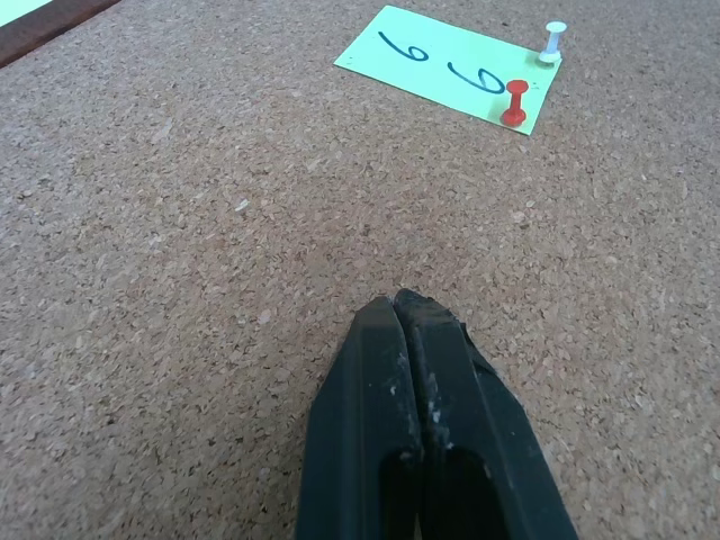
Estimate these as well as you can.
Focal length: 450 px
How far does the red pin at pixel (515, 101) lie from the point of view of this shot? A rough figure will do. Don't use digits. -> Fifteen centimetres
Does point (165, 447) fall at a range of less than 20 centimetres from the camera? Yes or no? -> Yes
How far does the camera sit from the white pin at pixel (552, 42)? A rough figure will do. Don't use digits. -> Sixteen centimetres
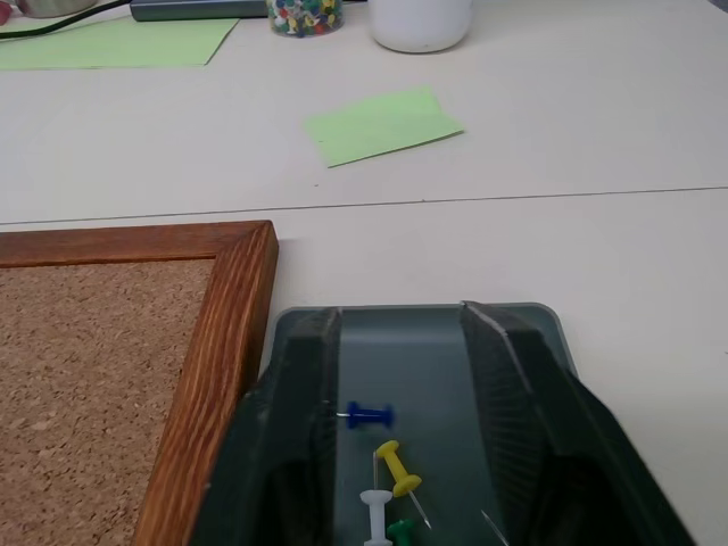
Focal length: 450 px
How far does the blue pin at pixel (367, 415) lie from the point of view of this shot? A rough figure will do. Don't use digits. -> Thirteen centimetres
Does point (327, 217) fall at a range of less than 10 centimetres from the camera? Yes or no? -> No
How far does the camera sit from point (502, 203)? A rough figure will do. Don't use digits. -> Twenty-one centimetres
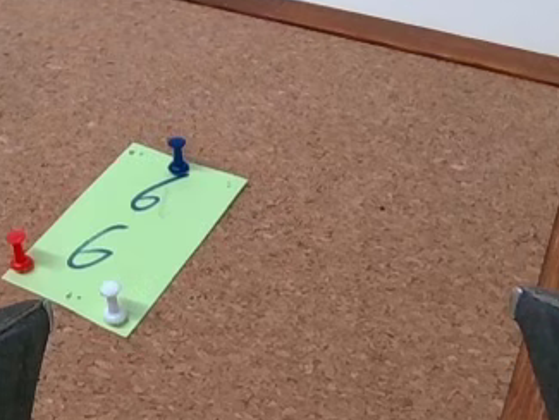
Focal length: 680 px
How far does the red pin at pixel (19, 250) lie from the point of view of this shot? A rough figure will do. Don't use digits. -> Twenty-two centimetres
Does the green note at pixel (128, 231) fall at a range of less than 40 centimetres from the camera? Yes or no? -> Yes
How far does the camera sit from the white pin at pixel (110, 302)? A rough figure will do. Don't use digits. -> Twenty centimetres
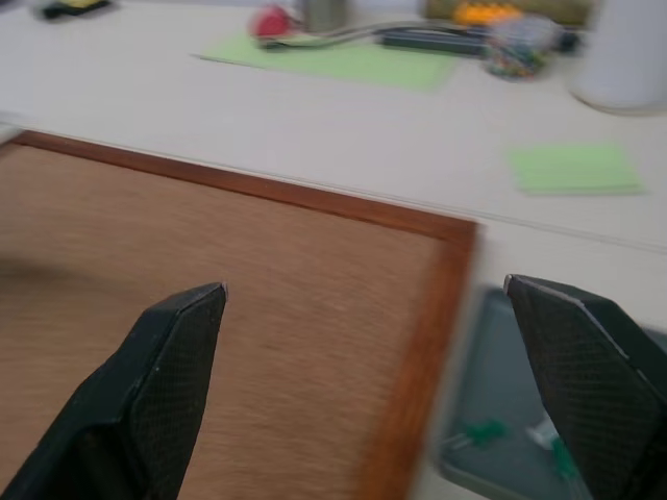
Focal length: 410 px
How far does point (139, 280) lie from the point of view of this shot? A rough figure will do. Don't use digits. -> Twenty-two centimetres
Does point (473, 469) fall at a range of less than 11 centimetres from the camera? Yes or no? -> No
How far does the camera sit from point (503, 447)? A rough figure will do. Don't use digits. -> Sixteen centimetres
